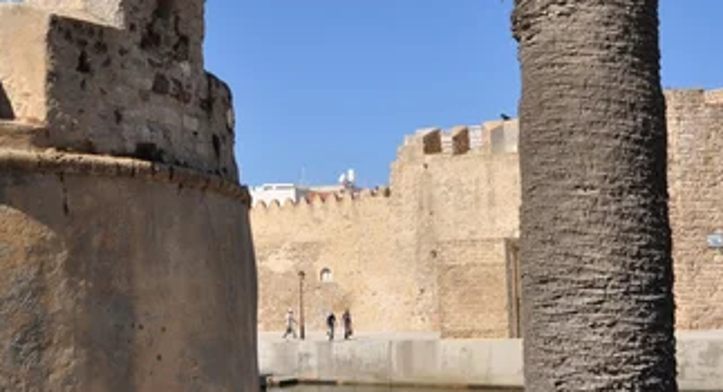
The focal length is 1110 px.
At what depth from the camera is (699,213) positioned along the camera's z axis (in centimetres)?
2823

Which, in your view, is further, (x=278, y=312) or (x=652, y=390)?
(x=278, y=312)

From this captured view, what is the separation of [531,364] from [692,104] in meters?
25.0

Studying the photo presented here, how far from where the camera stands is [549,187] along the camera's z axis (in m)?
4.16

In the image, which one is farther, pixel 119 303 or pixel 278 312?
pixel 278 312

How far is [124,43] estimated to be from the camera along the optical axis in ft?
20.6

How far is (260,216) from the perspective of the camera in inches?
1555

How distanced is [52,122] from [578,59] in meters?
2.89

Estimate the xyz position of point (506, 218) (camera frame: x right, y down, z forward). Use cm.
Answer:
(375, 59, 2914)

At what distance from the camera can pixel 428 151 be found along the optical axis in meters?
32.1

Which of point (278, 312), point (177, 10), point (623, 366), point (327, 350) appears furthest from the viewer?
point (278, 312)

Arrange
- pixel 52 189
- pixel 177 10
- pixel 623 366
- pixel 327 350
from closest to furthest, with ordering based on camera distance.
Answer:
pixel 623 366 → pixel 52 189 → pixel 177 10 → pixel 327 350

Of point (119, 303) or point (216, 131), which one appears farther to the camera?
point (216, 131)

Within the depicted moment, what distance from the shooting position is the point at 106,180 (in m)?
5.93

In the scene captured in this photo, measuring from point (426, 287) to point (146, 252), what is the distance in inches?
1081

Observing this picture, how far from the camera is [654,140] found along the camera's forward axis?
4.23 m

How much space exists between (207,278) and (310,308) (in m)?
31.2

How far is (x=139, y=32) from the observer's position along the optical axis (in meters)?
6.40

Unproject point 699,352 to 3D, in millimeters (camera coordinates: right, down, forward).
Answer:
(6609, 3085, 22194)

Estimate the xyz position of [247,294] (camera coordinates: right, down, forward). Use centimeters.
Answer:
(-75, 65, 723)

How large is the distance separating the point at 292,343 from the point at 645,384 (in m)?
24.1

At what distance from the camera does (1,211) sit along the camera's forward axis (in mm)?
5508

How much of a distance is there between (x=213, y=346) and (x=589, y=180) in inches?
125
